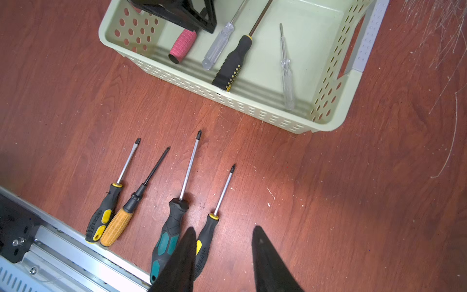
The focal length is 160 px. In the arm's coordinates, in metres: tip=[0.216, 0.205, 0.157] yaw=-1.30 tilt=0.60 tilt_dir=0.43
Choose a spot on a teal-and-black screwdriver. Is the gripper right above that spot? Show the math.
Teal-and-black screwdriver: pixel (166, 244)
Where the gripper would land: (238, 194)
Error right in the picture ≈ -0.097 m
Error up in the picture ≈ -0.060 m
Picture right, in the arm's axes = (cos(yaw), sin(yaw)) = (cos(-1.30), sin(-1.30)) = (0.267, -0.964)
Picture up, in the arm's axes = (-sin(yaw), cos(yaw)) = (0.964, 0.267)
Move = error right · picture right + error up · picture up = -0.097 · (0.267, -0.964) + (-0.060) · (0.964, 0.267) = (-0.084, 0.077) m
Goal = tip + move = (0.216, 0.205) + (-0.084, 0.077) = (0.132, 0.282) m
Length of the move = √((-0.084)² + 0.077²) = 0.114 m
Lined up (within 0.02 m)? 0.114 ≥ 0.02, so no
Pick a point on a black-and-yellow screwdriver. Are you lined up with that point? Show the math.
Black-and-yellow screwdriver: pixel (226, 76)
Where the gripper would land: (238, 194)
Error right in the picture ≈ -0.017 m
Error up in the picture ≈ 0.157 m
Picture right, in the arm's axes = (cos(yaw), sin(yaw)) = (cos(-1.30), sin(-1.30)) = (0.267, -0.964)
Picture up, in the arm's axes = (-sin(yaw), cos(yaw)) = (0.964, 0.267)
Move = error right · picture right + error up · picture up = -0.017 · (0.267, -0.964) + 0.157 · (0.964, 0.267) = (0.147, 0.058) m
Goal = tip + move = (0.216, 0.205) + (0.147, 0.058) = (0.363, 0.263) m
Length of the move = √(0.147² + 0.058²) = 0.158 m
Lined up (within 0.02 m)? 0.158 ≥ 0.02, so no
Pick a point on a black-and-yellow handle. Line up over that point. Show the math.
Black-and-yellow handle: pixel (205, 238)
Where the gripper would land: (238, 194)
Error right in the picture ≈ -0.045 m
Error up in the picture ≈ -0.055 m
Picture right, in the arm's axes = (cos(yaw), sin(yaw)) = (cos(-1.30), sin(-1.30)) = (0.267, -0.964)
Picture up, in the arm's axes = (-sin(yaw), cos(yaw)) = (0.964, 0.267)
Move = error right · picture right + error up · picture up = -0.045 · (0.267, -0.964) + (-0.055) · (0.964, 0.267) = (-0.065, 0.029) m
Goal = tip + move = (0.216, 0.205) + (-0.065, 0.029) = (0.151, 0.234) m
Length of the move = √((-0.065)² + 0.029²) = 0.071 m
Lined up already (within 0.02 m)? 0.071 ≥ 0.02, so no
